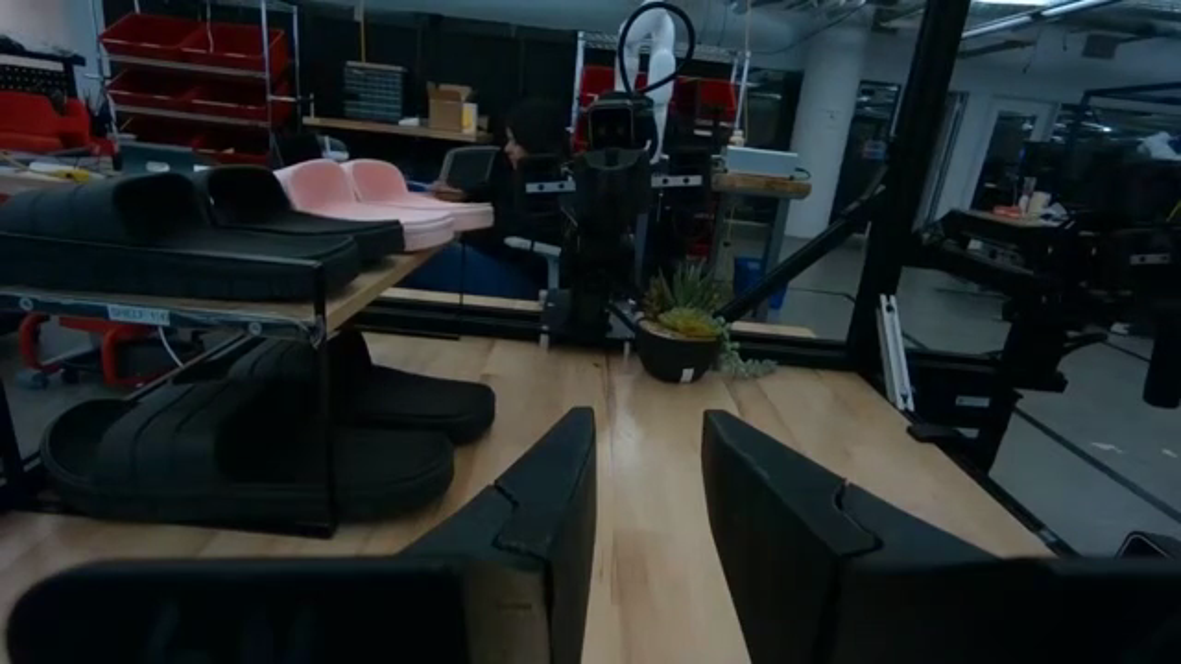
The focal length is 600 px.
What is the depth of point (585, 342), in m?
0.786
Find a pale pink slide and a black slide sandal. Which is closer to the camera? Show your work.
Pale pink slide: at (318, 185), depth ≈ 55.5 cm
Black slide sandal: at (194, 454), depth ≈ 36.8 cm
Compare the depths: 36.8 < 55.5
Closer: black slide sandal
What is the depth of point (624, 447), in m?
0.536
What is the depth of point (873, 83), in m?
4.813
